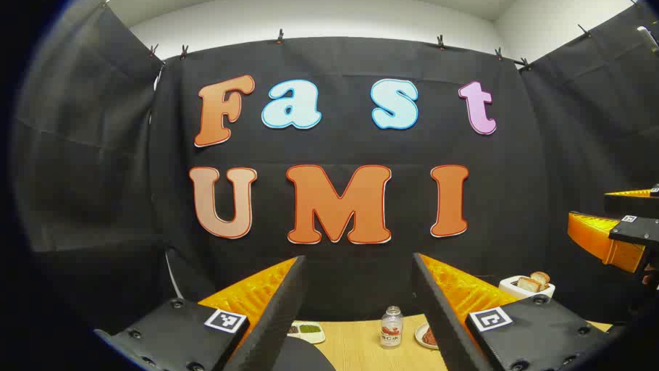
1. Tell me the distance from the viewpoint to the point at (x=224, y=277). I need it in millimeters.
856 mm.
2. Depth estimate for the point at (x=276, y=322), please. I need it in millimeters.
The point at (x=276, y=322) sits about 98 mm away.
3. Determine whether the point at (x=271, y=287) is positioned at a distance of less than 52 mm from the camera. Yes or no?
No
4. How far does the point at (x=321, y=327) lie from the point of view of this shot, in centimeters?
Estimated at 72.2 cm.
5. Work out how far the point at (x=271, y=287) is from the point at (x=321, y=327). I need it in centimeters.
Estimated: 81.2 cm.
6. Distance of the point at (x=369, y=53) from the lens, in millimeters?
That's 798 mm.
